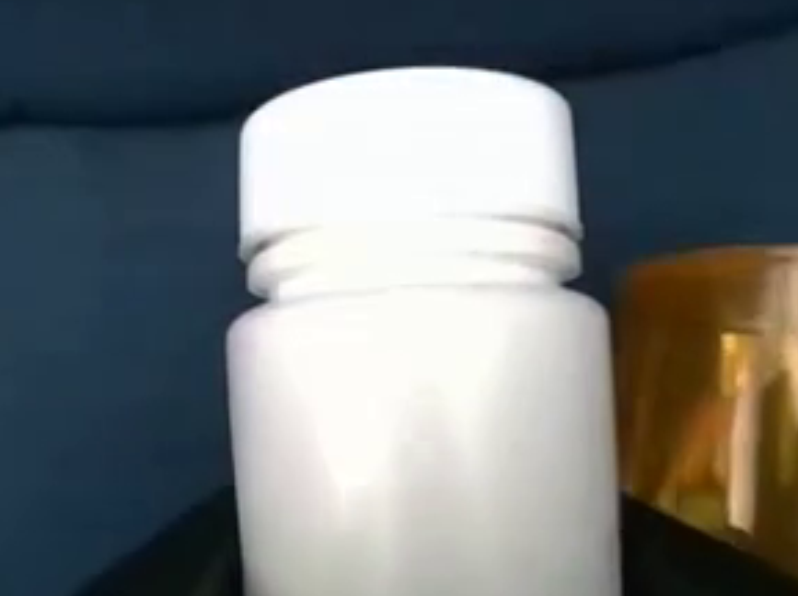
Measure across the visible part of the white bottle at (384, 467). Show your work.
Real span ≈ 3.7 cm
Edge pixels: (235, 474), (613, 457)
Span in pixels = √((613 - 235)² + (474 - 457)²) = 378 px
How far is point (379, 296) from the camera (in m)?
0.08
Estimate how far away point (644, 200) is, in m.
0.14
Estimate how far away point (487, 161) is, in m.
0.08
